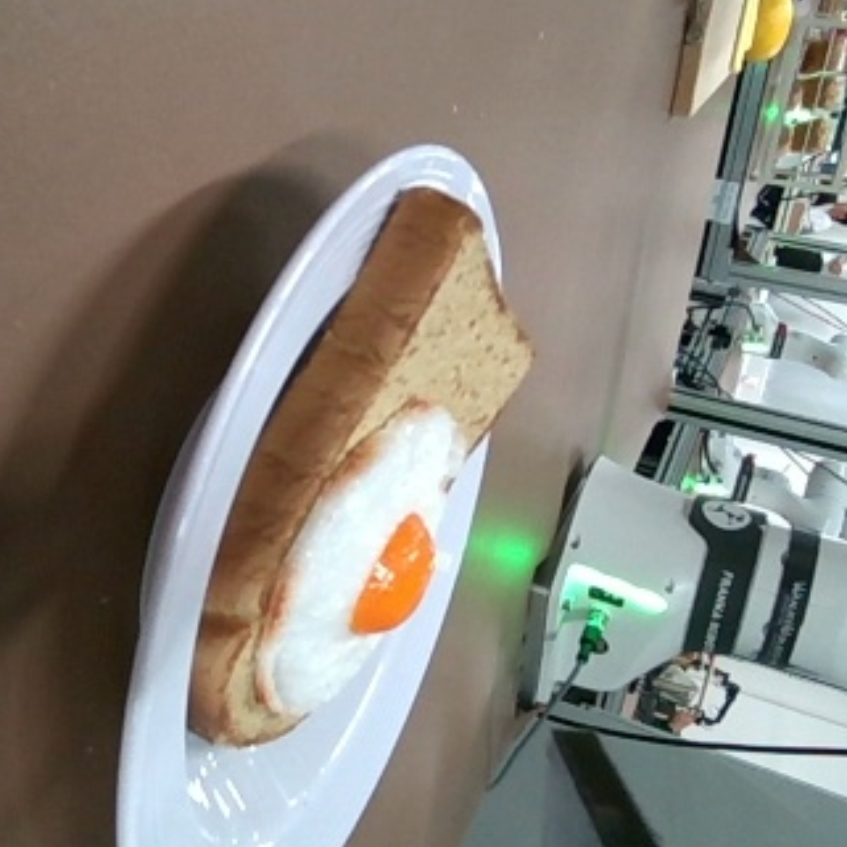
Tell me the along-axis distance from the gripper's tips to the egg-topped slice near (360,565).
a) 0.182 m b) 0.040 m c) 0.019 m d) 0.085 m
d
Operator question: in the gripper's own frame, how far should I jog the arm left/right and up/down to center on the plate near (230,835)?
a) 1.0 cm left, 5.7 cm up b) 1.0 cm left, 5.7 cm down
b
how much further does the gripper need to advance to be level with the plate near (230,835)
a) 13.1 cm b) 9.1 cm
b
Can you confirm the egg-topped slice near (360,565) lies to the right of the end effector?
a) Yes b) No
a
